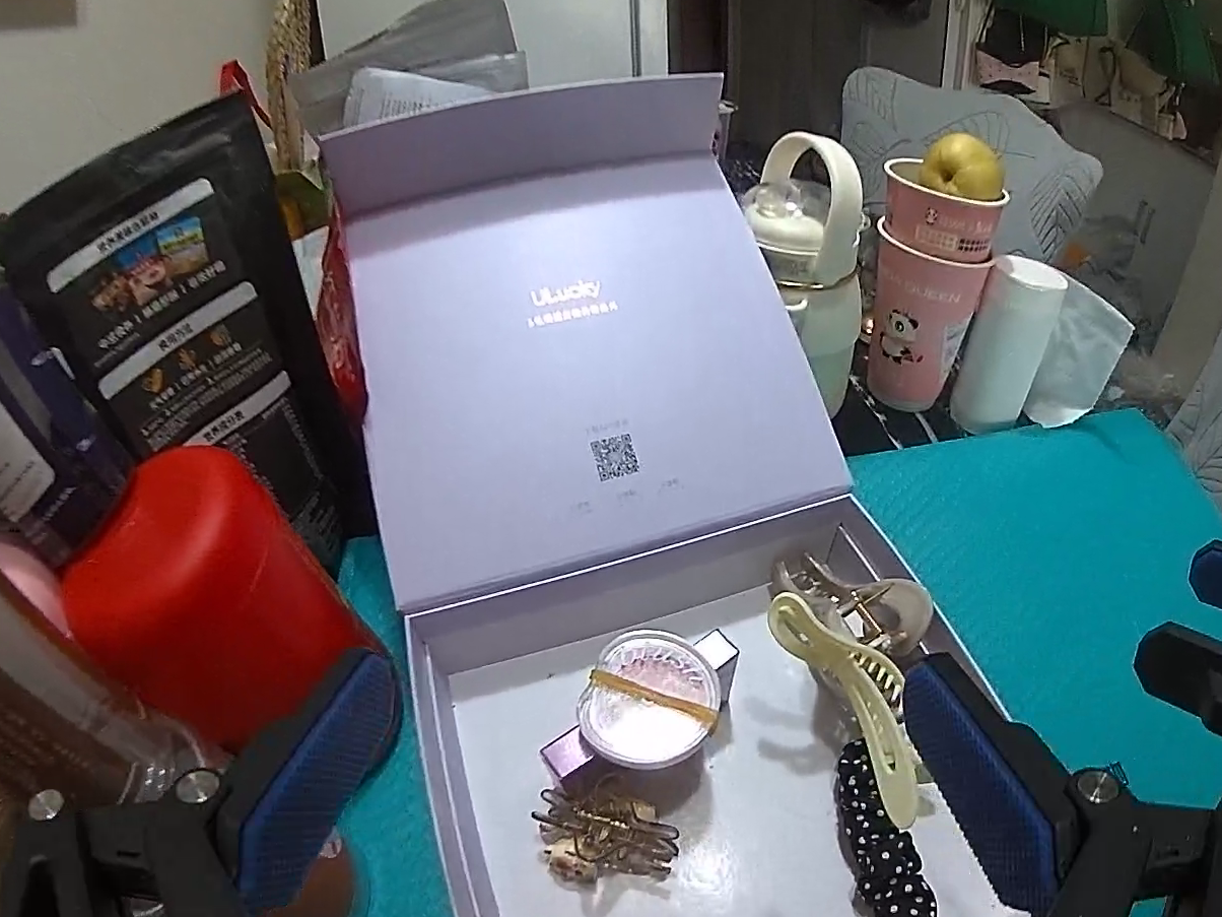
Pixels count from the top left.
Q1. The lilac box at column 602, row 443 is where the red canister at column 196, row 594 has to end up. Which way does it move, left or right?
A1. Right

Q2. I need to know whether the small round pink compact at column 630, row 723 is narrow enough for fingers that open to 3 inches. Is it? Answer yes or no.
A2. Yes

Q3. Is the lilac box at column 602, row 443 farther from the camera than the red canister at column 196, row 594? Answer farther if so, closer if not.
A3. Farther

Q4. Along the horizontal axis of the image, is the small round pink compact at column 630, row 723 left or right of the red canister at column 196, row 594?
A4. Right

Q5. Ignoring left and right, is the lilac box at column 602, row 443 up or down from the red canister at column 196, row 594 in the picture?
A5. Up

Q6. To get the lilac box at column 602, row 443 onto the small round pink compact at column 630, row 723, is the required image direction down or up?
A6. Down

